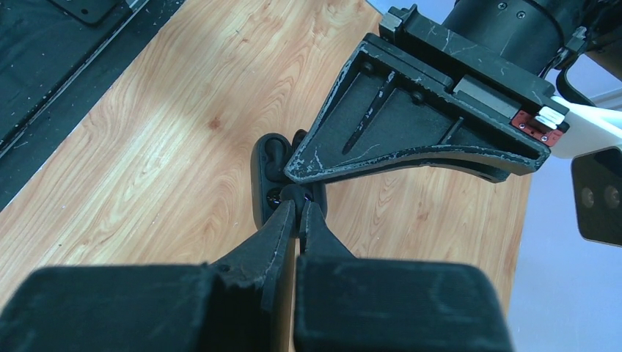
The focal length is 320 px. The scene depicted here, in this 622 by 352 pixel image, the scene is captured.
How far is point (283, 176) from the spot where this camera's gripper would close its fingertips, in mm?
42

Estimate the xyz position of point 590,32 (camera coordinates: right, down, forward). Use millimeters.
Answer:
(144, -72, 159)

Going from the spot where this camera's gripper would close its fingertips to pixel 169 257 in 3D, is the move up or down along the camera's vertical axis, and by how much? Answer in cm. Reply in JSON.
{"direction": "down", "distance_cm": 7.3}

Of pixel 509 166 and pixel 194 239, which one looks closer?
pixel 509 166

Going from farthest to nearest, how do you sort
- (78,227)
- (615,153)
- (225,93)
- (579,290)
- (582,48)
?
(579,290)
(225,93)
(78,227)
(582,48)
(615,153)

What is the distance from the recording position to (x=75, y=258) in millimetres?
308

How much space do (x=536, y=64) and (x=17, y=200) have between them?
42.0 cm

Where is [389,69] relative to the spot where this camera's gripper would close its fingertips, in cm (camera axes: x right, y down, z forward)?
(4.6, -6.9, 0.3)

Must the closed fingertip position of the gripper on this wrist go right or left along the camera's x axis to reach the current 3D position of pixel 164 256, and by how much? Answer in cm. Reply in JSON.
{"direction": "left", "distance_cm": 15.0}

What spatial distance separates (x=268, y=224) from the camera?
113 mm

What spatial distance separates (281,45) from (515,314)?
1.969ft

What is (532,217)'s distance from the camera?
61.8 cm

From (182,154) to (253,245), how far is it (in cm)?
30.9

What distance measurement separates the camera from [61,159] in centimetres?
31.7

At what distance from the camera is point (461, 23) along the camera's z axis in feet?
0.50

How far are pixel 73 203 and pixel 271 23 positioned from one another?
340mm

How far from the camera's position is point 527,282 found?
0.56m

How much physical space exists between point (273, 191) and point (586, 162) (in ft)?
0.52

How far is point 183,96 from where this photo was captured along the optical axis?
0.38 metres

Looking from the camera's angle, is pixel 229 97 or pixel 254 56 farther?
pixel 254 56

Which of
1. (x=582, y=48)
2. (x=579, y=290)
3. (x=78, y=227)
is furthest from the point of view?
(x=579, y=290)

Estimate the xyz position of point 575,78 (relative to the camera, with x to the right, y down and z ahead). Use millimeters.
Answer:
(507, -182, 590)

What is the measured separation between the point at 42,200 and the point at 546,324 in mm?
709

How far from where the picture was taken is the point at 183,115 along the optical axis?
1.243 ft

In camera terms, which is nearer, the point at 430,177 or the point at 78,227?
the point at 78,227

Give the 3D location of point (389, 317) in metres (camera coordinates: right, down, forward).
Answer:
(0.008, 0.014, 0.031)

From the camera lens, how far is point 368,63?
0.524ft
